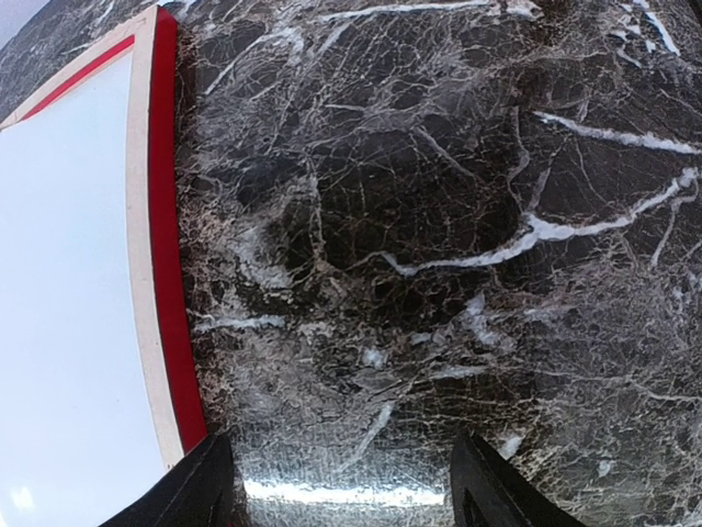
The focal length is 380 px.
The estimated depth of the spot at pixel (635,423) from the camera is 11 cm.
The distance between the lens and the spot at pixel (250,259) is 16 cm.
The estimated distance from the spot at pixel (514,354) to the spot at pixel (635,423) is 7 cm.
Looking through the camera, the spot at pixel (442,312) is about 14 cm away.
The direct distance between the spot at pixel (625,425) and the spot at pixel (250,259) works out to 17 cm.
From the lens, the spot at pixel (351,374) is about 14 cm away.
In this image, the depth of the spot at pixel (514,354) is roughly 13 cm.
